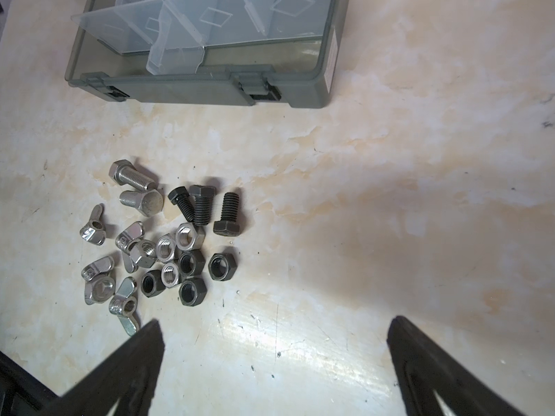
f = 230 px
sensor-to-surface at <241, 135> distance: 0.218 meters
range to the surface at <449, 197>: 0.152 meters
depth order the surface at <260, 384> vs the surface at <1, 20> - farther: the surface at <1, 20>
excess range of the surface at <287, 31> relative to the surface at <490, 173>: 0.052 meters
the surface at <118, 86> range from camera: 0.235 meters
